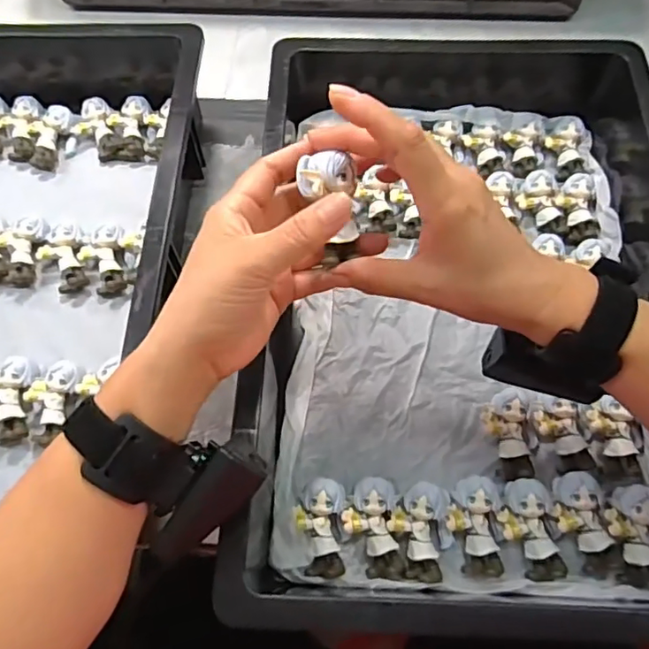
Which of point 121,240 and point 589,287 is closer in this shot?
point 589,287

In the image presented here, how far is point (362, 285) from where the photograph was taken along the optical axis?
0.29 metres

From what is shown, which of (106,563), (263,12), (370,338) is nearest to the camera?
(106,563)

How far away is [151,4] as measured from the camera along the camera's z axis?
0.58 m

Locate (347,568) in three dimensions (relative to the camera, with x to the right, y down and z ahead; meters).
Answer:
(0.015, 0.161, 0.362)

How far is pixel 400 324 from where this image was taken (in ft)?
1.43

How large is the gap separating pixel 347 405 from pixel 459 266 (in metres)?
0.17

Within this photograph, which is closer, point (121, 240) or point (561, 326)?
point (561, 326)

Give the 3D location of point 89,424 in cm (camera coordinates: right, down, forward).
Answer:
(-10.8, 4.6, 25.4)

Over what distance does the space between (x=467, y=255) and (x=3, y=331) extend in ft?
1.20

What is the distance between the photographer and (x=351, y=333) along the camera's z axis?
1.430 feet

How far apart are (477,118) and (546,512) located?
0.33 metres

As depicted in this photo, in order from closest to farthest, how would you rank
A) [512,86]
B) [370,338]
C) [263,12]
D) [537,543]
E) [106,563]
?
[106,563], [537,543], [370,338], [512,86], [263,12]

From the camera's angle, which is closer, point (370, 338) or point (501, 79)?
point (370, 338)

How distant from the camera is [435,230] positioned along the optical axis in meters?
0.27

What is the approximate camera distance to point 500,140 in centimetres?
48.9

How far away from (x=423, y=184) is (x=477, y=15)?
1.361 feet

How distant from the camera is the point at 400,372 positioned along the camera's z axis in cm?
41.7

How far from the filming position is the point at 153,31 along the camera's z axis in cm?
45.2

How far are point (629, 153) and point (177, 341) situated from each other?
42.1 cm

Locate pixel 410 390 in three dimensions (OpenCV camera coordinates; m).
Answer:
(0.065, 0.050, 0.414)

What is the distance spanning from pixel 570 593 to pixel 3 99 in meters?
0.60

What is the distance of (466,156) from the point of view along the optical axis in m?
0.50
